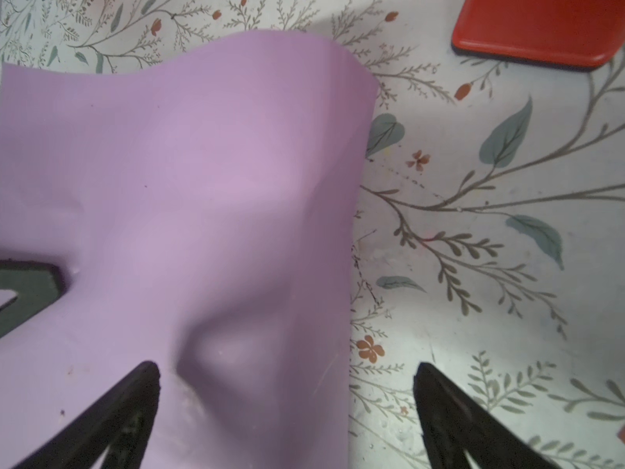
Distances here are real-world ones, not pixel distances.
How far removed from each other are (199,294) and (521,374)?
148 millimetres

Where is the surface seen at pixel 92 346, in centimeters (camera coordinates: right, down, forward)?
(-10.2, 4.9, 11.3)

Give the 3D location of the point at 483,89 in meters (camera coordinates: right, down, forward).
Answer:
(0.085, -0.069, 0.139)

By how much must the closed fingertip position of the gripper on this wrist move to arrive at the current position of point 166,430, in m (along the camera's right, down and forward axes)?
(-0.050, 0.027, 0.008)

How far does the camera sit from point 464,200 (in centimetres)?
14.1

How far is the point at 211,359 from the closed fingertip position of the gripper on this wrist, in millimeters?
30

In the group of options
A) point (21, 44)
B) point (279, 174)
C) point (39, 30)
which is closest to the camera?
point (279, 174)

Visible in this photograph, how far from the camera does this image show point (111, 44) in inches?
10.51

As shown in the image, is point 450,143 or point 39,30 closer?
point 450,143

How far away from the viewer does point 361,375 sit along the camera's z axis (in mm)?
157

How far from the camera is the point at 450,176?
14.4 centimetres

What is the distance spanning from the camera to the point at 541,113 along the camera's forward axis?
13.1 centimetres

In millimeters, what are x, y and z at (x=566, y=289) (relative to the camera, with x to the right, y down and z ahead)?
(110, 22, 126)

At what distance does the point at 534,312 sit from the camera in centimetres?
13.0

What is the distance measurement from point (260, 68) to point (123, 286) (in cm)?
10.3

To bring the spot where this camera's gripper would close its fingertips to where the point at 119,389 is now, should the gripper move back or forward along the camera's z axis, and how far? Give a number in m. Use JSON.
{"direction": "back", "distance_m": 0.022}

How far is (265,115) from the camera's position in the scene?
8.8 centimetres

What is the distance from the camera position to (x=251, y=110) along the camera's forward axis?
8.9 centimetres

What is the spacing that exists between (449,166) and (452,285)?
0.058 metres

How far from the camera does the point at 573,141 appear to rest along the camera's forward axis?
127 mm

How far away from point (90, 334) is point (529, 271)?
20.5 cm

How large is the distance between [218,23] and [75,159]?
0.168m

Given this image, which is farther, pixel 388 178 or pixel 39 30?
pixel 39 30

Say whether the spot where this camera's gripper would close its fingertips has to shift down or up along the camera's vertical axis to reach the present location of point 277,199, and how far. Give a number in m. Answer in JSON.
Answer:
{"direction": "up", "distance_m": 0.060}

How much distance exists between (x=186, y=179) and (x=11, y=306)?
9.5cm

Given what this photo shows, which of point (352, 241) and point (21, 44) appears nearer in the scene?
point (352, 241)

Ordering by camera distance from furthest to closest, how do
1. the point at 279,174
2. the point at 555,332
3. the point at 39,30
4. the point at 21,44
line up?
the point at 21,44
the point at 39,30
the point at 555,332
the point at 279,174
